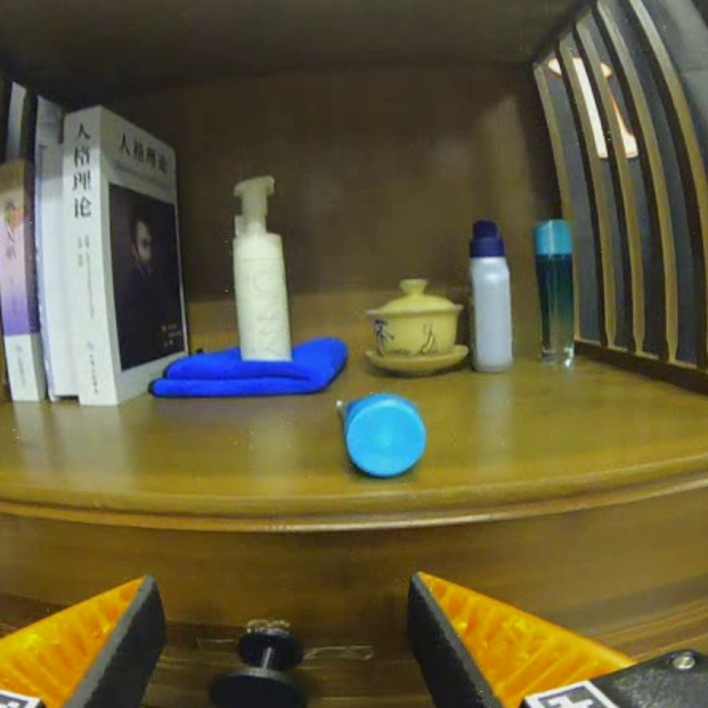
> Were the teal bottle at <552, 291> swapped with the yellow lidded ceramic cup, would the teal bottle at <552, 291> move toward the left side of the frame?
yes
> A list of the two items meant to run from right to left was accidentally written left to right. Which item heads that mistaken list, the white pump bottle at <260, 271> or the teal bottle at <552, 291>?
the white pump bottle
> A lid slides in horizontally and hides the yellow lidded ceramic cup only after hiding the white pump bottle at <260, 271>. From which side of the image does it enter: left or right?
left
